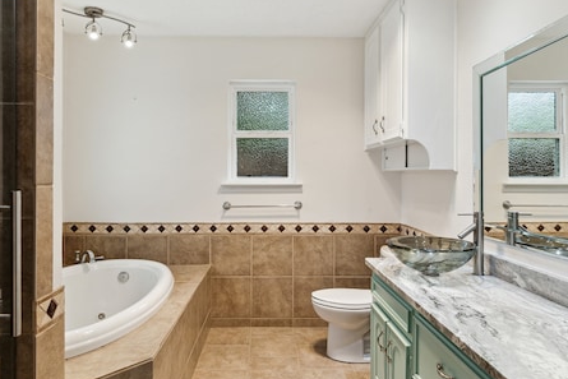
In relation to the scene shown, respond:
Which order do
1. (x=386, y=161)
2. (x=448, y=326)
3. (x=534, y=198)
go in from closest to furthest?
1. (x=448, y=326)
2. (x=534, y=198)
3. (x=386, y=161)

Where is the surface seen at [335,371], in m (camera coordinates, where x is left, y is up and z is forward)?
(-0.34, -1.23, 2.42)

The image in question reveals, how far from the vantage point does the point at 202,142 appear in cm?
303

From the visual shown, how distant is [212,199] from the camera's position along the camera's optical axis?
9.98 ft

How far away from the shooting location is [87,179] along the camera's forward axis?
3002mm

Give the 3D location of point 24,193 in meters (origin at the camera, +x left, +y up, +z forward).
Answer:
(0.75, -0.01, 1.01)

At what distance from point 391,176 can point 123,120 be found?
238 cm

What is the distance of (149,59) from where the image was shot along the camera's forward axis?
9.76ft

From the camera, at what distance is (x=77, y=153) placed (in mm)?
2991

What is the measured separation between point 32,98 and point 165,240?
2.16 meters

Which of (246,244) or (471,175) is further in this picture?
(246,244)

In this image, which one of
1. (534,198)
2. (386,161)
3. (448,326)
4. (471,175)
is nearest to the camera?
(448,326)

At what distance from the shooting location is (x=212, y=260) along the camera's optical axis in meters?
3.03

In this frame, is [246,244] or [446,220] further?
[246,244]

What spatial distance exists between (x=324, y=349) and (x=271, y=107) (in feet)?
6.66

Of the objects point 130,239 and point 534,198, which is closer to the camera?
point 534,198

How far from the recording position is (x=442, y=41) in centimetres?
211

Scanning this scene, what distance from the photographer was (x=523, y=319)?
1198mm

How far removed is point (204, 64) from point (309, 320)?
2403 millimetres

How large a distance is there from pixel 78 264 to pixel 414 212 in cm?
269

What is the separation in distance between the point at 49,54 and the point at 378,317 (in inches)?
72.4

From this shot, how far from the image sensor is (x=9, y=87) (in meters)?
1.00

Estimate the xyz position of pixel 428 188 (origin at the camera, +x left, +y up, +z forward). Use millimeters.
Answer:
(-1038, 14, 2525)
